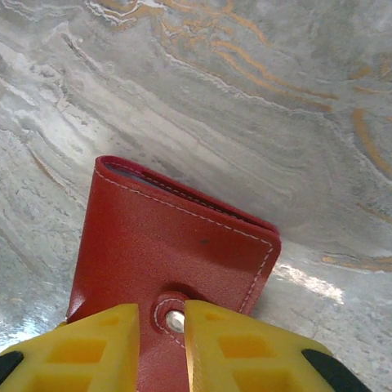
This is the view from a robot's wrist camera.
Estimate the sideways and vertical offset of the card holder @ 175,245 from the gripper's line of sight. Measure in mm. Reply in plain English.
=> It needs 5 mm to the right and 7 mm up.
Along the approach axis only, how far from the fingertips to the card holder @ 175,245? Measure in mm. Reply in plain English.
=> Close to 27 mm.
